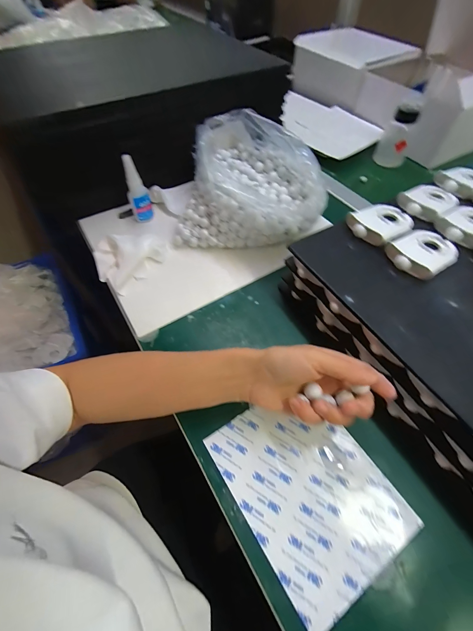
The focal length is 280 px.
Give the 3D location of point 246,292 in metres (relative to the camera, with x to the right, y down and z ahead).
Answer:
(0.015, -0.034, 0.414)

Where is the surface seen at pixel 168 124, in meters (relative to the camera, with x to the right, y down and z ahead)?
(-0.114, -0.322, 0.472)

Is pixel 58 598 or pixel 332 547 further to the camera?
pixel 332 547

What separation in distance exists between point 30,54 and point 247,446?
815mm

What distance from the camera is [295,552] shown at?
0.25 metres

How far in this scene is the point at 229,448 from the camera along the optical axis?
11.65 inches

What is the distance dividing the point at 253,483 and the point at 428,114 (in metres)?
0.72

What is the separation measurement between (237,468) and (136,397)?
0.13 m

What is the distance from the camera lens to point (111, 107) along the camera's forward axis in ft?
1.34

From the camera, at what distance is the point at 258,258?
46.5 cm

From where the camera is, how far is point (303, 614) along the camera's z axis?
0.746ft

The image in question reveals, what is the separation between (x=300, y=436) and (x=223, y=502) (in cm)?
10.1

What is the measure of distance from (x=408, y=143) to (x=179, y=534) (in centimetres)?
90.3

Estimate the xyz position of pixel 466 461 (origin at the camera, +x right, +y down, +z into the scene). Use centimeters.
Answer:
(20.8, 13.1, 25.3)

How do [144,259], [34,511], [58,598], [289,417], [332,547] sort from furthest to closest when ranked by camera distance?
[144,259]
[289,417]
[332,547]
[34,511]
[58,598]

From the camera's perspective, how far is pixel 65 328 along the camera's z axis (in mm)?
731

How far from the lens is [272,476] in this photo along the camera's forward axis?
0.28m

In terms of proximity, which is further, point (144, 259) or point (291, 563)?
point (144, 259)

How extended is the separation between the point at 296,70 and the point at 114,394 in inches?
38.22

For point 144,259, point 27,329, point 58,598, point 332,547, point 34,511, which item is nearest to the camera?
point 58,598

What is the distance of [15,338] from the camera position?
64.2 cm

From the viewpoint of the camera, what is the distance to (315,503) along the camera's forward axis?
0.27m

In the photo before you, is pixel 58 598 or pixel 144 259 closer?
pixel 58 598
